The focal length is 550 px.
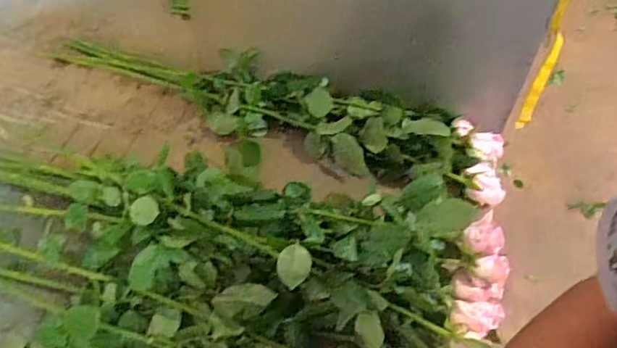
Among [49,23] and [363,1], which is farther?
[49,23]

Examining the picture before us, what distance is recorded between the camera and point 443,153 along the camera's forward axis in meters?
0.787

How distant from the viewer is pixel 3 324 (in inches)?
25.73

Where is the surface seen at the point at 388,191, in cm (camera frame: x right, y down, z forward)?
(11.7, 2.5, 79.6)

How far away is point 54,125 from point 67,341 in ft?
1.218

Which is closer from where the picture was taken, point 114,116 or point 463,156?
point 463,156

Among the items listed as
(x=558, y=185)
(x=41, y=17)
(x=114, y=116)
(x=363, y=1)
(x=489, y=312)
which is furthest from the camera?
(x=558, y=185)

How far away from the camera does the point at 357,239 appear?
65.8 centimetres

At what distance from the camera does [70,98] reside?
2.955 ft

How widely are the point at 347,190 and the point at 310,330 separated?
24.7 cm

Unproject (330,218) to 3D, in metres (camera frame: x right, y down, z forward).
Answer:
(0.028, 0.056, 0.686)

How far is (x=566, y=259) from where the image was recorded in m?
1.549

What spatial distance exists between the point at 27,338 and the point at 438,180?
562 millimetres

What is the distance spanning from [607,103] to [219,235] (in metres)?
1.652

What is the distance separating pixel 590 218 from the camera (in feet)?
5.233

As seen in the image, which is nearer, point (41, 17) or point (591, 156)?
point (41, 17)

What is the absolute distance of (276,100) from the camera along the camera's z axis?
2.801ft

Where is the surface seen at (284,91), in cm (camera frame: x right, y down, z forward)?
(-3.7, -12.8, 85.1)

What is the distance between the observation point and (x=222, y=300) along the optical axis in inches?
25.94

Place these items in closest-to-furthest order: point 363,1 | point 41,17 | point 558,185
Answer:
point 363,1, point 41,17, point 558,185

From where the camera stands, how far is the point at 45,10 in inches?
40.80

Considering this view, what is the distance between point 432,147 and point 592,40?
1616 millimetres

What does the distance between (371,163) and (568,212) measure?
3.474 feet
